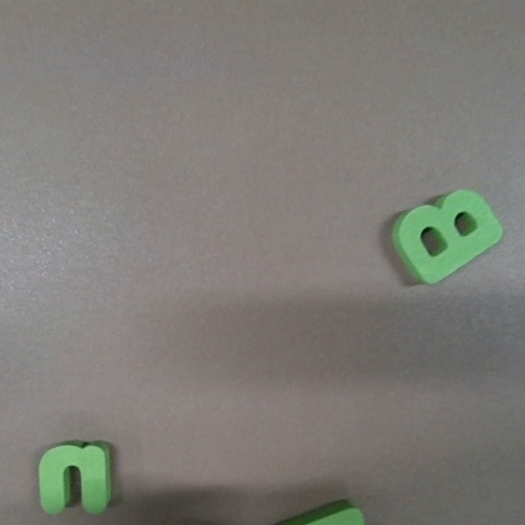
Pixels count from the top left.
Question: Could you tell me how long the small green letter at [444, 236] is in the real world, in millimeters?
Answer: 33 mm.

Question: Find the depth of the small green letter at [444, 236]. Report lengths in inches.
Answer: 7 in.

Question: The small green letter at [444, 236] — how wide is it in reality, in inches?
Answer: 1 in.

